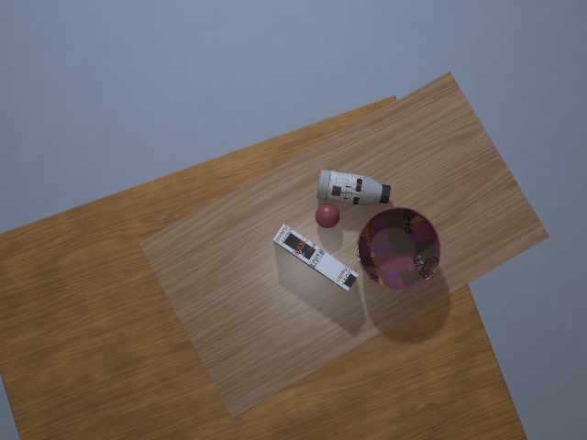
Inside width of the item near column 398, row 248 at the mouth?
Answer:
0.124 m
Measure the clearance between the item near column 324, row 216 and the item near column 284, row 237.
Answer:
0.032 m
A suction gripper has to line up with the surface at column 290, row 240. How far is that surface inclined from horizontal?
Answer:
0°
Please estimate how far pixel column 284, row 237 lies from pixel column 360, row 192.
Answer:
0.139 m
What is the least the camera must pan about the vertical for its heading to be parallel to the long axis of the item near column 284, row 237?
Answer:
55°
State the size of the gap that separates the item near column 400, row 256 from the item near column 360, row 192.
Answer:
0.015 m
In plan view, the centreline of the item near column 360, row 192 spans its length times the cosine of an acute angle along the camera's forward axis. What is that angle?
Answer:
80°
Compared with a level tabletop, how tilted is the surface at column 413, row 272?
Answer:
53°
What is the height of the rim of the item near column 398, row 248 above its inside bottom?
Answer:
0.056 m
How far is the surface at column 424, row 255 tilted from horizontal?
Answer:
55°
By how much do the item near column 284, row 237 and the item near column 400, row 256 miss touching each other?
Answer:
0.009 m
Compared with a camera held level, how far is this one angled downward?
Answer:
84°
